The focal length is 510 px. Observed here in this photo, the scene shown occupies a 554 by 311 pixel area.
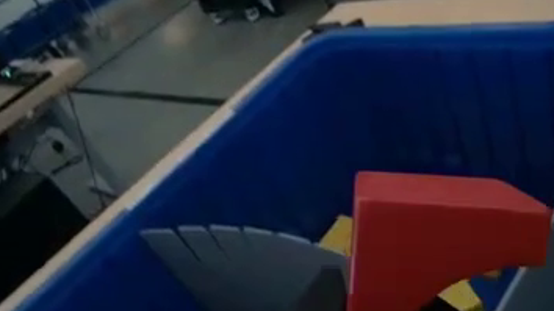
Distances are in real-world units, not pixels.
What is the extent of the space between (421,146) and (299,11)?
10.076 ft

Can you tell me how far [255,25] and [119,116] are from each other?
3.566 feet

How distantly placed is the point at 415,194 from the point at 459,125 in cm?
39.1

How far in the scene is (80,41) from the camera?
5000 millimetres

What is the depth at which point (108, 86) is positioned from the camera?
3.962 m

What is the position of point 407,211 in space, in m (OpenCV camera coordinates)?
(0.019, 0.008, 0.074)

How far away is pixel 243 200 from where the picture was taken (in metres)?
0.439

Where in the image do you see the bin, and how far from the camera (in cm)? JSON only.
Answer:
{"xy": [212, 153], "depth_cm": 41.6}

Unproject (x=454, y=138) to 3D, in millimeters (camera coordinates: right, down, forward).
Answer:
(163, -16, 455)

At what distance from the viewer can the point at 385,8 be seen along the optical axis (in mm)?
1121

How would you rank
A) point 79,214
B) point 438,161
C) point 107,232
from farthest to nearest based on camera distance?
point 79,214 > point 438,161 > point 107,232

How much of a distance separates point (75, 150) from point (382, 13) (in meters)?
1.718

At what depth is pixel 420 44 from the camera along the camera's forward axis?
16.64 inches

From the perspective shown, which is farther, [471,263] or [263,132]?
[263,132]

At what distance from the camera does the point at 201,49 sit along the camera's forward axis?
3.730 m

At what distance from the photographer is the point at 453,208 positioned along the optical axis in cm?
7.3

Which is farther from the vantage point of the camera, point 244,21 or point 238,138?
point 244,21

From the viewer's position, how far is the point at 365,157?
526mm
